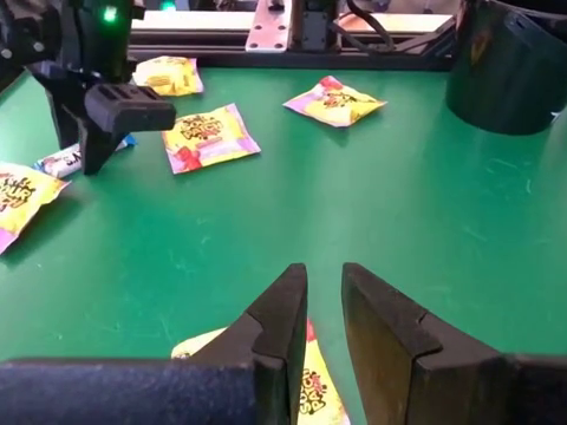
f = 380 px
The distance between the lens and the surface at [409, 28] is 19.8 in.
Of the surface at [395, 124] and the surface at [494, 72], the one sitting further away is the surface at [395, 124].
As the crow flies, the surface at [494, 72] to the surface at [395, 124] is 3.8 in.
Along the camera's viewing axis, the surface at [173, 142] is 14.4 in out.
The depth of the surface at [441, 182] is 12.8 in.
